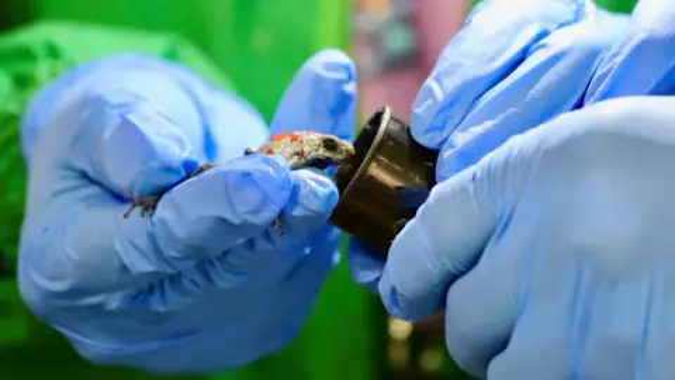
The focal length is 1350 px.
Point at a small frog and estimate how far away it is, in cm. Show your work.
Location: (276, 145)
Endpoints: (124, 213), (349, 142)
Size in the image = √((349 - 124)² + (213 - 142)²) = 236 px
True size ≈ 5.3 cm
Distance from the camera = focal length · true size / size in the image = 1350 · 5.3 / 236 = 30.3 cm
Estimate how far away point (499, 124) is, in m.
0.282
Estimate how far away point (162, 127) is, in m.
0.319
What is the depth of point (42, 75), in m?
0.390
